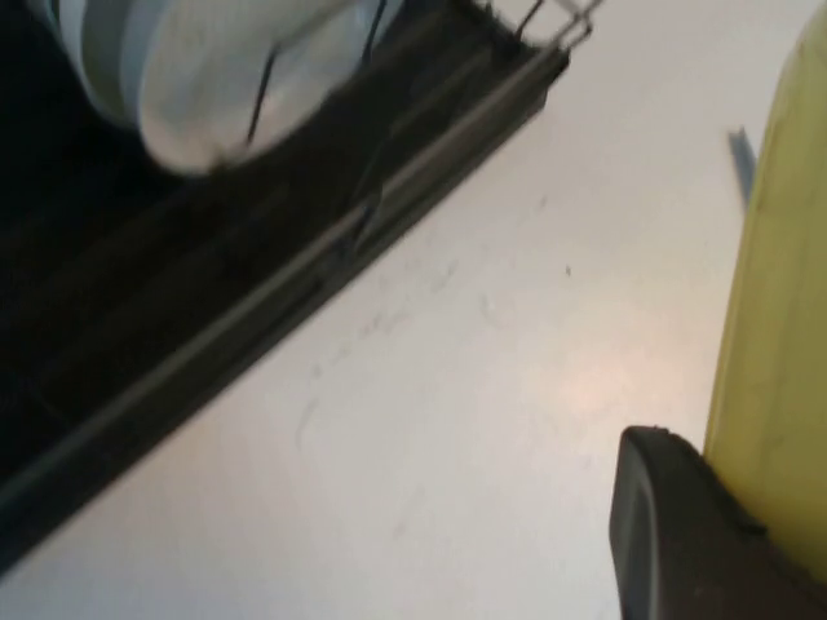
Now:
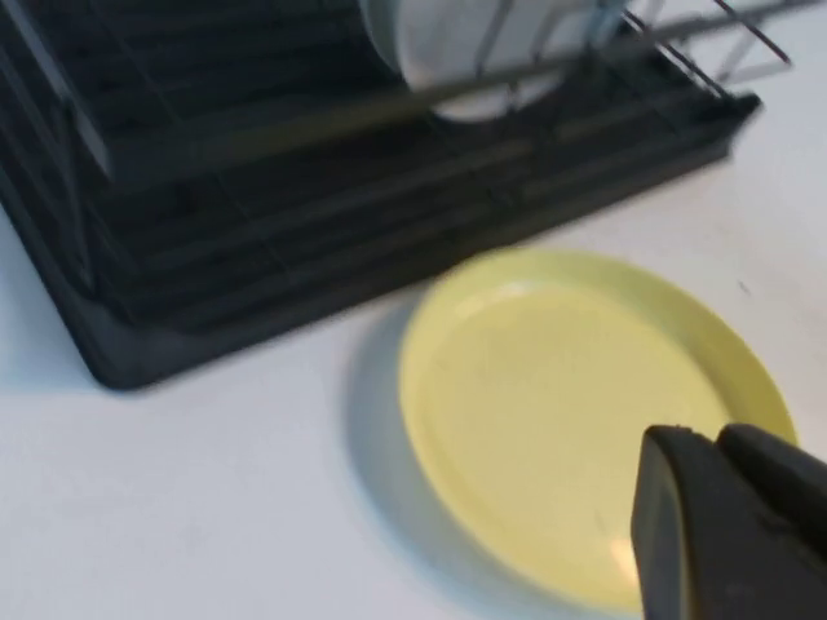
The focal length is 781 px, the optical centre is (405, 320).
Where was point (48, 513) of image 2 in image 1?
out of view
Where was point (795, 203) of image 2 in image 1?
[614, 152]
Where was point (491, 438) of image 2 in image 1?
[343, 545]
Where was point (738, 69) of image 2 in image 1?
out of view
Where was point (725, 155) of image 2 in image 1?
[543, 104]
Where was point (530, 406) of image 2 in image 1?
[376, 493]
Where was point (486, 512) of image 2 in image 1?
out of view
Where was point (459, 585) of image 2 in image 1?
out of view
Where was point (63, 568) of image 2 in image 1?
out of view
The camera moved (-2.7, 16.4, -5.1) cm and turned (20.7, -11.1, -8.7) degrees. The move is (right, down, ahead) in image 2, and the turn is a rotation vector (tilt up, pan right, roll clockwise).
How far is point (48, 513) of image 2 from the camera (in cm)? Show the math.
In image 1: out of view, so can't triangulate
Estimated depth ≈ 29.2 cm
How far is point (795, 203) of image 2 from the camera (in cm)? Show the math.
In image 1: (614, 152)
Lens distortion: small
With the camera's turn undone = (614, 152) rotated by (-20.7, 11.1, 8.7) degrees = (790, 484)
Parallax in y = 484 - 203 = 281 px
Pixels from centre = 484 - 320 = 164 px
Depth = (focal length × move down - pixels from centre × move ahead) / parallax = (781 × 16.4 - 164 × (-5.1)) / 281 = (12808.4 - (-836.4)) / 281 = 13644.8 / 281 = 48.6 cm
